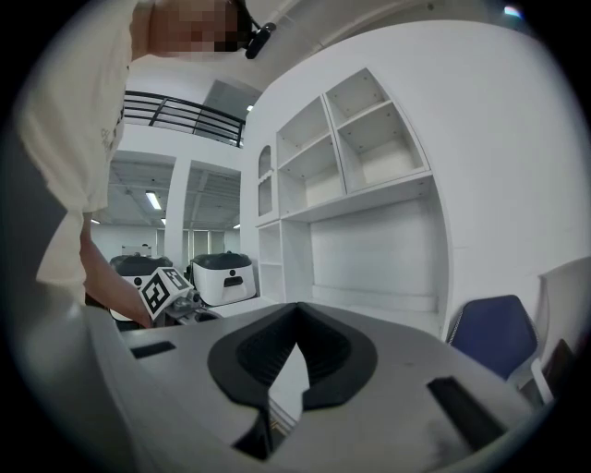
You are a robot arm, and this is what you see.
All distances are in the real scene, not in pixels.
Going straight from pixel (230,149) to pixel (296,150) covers 162.5 centimetres.
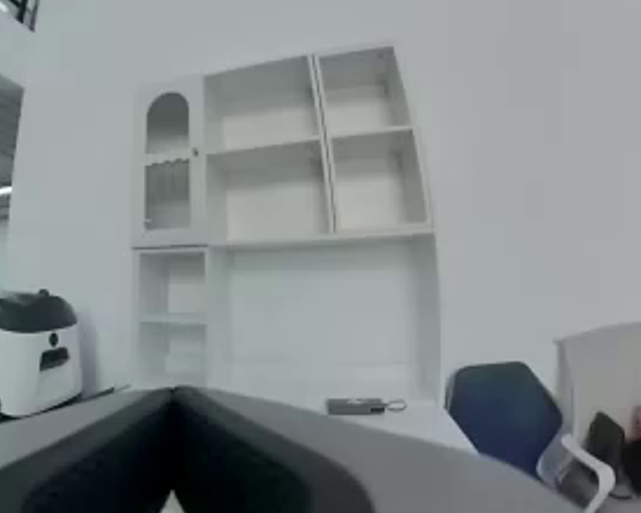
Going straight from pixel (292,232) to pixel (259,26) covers 95.3 centimetres.
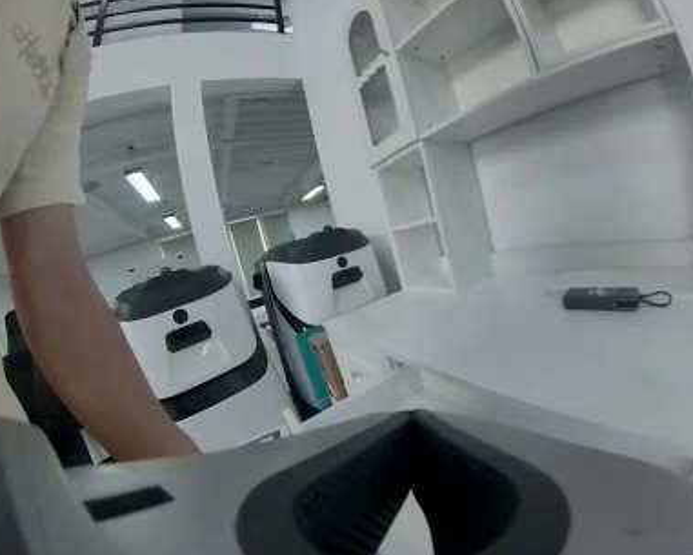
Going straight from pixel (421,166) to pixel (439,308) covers 63.7 centimetres.
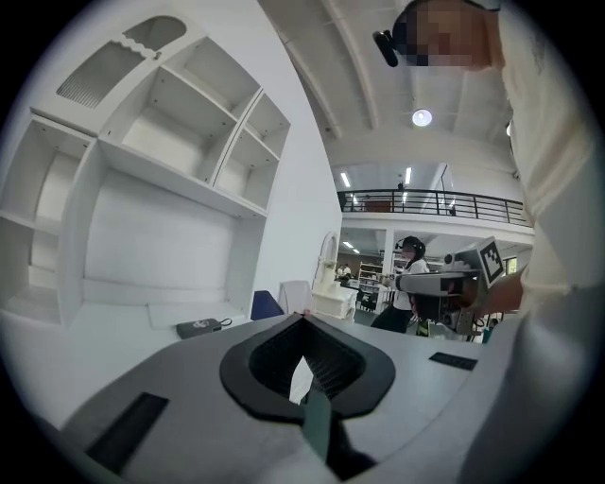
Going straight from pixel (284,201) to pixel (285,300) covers 83.4 centimetres.
